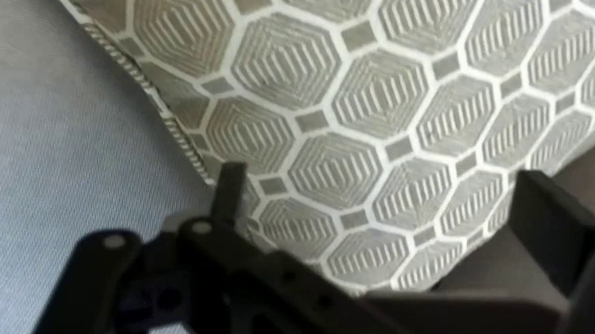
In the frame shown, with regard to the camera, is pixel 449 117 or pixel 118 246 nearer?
pixel 118 246

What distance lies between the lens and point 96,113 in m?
0.291

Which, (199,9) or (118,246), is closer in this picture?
(118,246)

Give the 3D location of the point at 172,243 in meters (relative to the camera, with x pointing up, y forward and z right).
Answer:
(-0.018, 0.116, -0.029)

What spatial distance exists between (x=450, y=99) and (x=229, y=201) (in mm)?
158

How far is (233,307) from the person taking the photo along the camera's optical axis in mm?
98

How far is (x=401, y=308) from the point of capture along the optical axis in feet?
0.315

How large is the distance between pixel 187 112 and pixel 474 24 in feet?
0.471

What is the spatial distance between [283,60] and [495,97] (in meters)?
0.118

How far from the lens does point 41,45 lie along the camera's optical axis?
0.881 feet

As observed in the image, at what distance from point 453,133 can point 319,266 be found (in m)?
0.104

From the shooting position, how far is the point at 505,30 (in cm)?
24.3

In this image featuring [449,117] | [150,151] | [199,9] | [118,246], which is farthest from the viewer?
[150,151]

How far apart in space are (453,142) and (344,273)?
0.096m

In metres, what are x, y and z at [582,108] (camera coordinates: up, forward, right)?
(0.035, 0.302, 0.169)

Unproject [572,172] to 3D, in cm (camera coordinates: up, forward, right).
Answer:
(-0.4, 42.8, 23.0)

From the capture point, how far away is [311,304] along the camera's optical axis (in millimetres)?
86

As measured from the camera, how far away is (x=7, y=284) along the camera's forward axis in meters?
0.294

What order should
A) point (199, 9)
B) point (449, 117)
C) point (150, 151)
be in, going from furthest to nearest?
point (150, 151) > point (449, 117) > point (199, 9)

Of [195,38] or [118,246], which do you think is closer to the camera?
[118,246]

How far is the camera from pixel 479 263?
0.456 meters

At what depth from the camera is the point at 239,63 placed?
217mm

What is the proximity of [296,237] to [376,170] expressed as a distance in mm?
59
